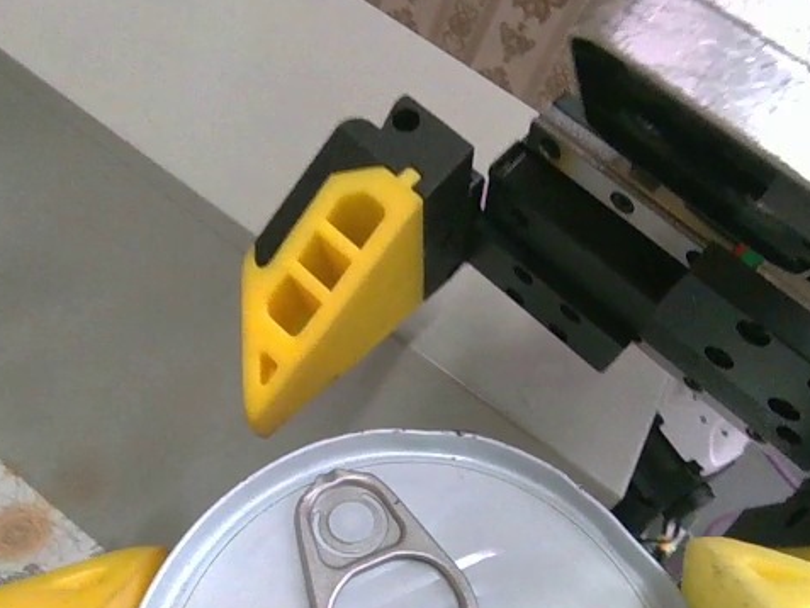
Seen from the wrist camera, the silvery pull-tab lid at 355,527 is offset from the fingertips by 1.0 centimeters left.
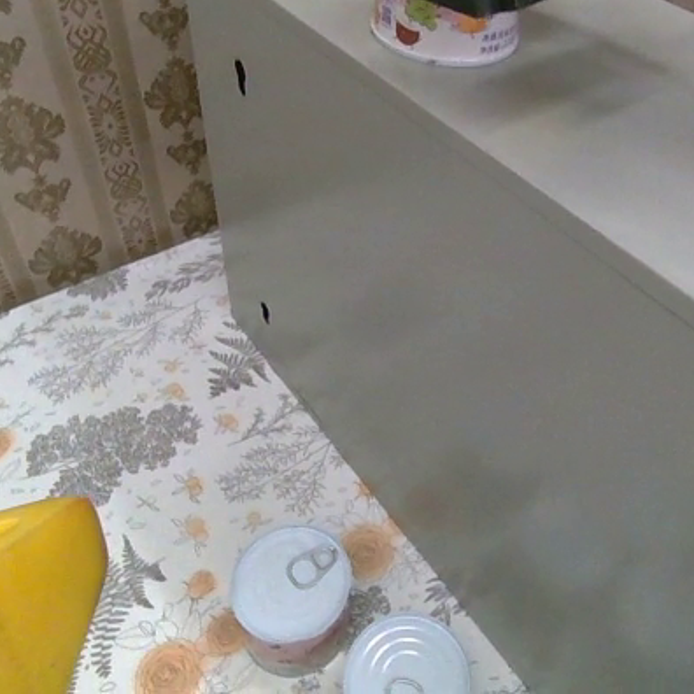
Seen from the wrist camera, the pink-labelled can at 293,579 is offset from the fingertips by 8.8 centimeters left.
